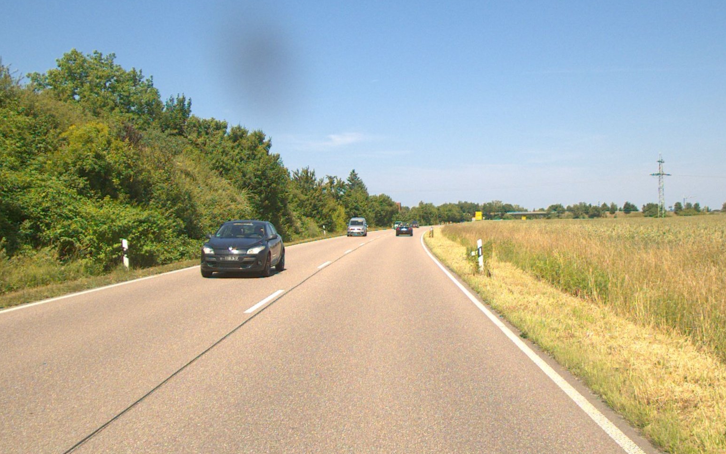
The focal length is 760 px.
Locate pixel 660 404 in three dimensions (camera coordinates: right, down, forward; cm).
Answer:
(236, 134, 595)

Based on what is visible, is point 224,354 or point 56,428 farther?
point 224,354

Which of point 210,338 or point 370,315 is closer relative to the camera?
point 210,338

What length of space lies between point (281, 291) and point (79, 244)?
9460mm

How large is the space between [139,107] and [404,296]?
4571 centimetres

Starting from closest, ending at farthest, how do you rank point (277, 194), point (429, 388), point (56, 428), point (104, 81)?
1. point (56, 428)
2. point (429, 388)
3. point (104, 81)
4. point (277, 194)

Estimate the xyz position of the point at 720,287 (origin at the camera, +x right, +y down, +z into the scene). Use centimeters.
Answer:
(523, 84, 1093)

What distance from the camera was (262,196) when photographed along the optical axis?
2125 inches

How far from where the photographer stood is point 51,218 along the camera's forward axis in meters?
24.0

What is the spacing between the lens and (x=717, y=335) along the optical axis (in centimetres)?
930

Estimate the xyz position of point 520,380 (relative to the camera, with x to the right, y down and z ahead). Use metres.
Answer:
(1.53, 1.41, 7.33)

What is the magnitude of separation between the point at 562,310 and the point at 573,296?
283 cm

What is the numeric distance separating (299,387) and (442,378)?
141cm

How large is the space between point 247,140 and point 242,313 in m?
46.4

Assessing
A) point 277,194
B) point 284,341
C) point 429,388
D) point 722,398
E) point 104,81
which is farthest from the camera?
point 277,194

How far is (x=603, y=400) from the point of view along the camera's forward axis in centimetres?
647

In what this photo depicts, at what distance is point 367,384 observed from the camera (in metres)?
7.21

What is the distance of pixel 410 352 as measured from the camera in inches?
352

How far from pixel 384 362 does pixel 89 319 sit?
5.59 metres

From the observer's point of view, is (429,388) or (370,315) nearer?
(429,388)

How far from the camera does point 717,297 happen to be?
9.29 meters

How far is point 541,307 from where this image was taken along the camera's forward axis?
40.7ft

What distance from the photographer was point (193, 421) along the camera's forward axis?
594cm
